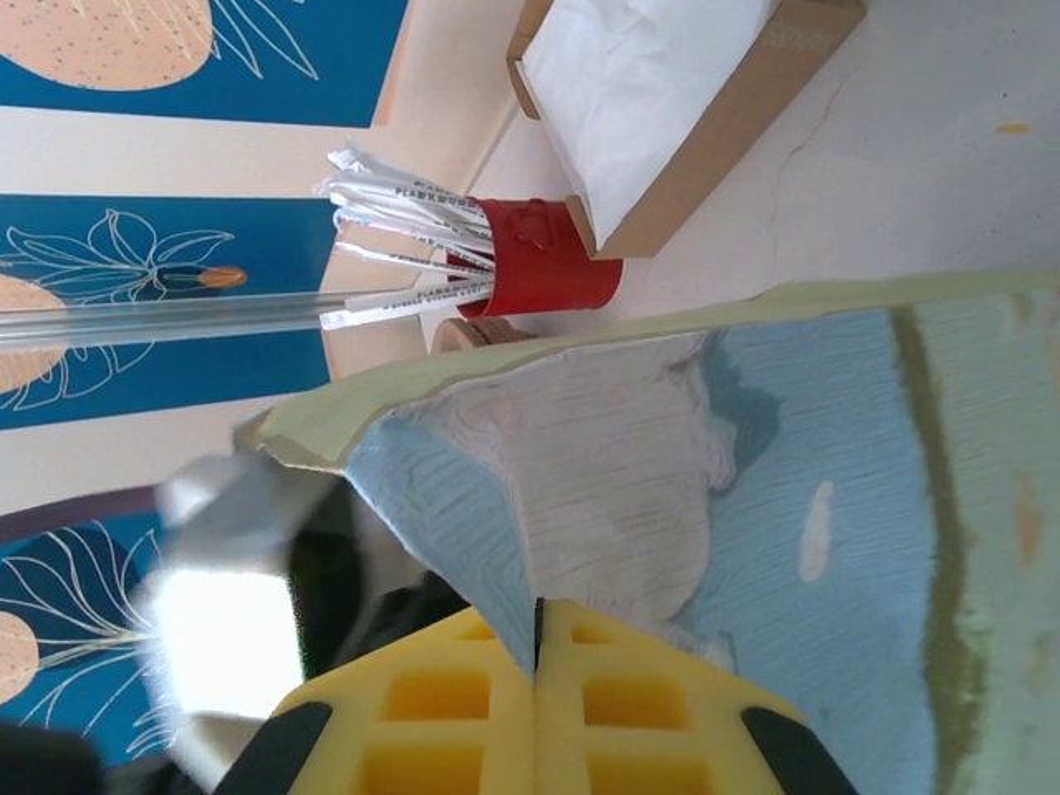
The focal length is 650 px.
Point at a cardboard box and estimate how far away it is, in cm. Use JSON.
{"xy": [804, 32], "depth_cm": 32.2}
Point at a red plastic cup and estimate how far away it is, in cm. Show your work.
Pixel: (547, 272)
Endpoints: (538, 199), (541, 311)
Size in pixels = √((541 - 538)² + (311 - 199)²) = 112 px
True size ≈ 8.7 cm
Depth = focal length · true size / size in pixels = 650 · 8.7 / 112 = 50.5 cm
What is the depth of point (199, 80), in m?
0.541
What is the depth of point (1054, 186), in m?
0.266
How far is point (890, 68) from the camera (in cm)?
31.7
